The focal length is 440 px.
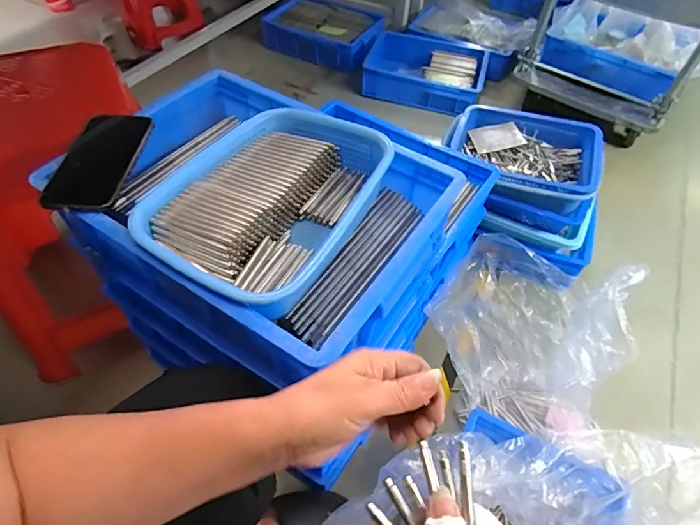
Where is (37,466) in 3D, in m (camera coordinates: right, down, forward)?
(-0.206, 0.135, 0.290)

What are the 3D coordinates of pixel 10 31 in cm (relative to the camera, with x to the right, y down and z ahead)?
(-137.2, -93.3, 177.8)

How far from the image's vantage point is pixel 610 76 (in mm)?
1326

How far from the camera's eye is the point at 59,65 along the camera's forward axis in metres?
0.744

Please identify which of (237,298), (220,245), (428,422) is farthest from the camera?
(220,245)

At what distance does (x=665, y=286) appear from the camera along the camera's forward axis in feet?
3.551

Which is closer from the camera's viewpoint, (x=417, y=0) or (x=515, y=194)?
(x=515, y=194)

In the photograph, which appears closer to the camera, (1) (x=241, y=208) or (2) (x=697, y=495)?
(1) (x=241, y=208)

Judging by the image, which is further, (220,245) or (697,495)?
(697,495)

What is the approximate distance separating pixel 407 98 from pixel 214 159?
1.146 m

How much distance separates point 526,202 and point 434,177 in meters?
0.456

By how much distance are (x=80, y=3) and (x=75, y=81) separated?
5.203 ft

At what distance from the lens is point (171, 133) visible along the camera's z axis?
61.7 centimetres

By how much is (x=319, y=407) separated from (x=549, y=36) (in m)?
1.509

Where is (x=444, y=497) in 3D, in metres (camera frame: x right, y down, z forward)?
(0.059, 0.148, 0.277)

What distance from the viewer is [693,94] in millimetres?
1691

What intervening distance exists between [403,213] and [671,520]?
0.512 metres

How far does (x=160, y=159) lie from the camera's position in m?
0.619

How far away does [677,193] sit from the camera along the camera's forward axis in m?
1.281

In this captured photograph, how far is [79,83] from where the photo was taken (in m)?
0.775

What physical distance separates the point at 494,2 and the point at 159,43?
4.812ft

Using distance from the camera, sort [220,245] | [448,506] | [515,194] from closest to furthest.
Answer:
[448,506], [220,245], [515,194]

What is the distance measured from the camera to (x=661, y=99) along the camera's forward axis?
49.05 inches
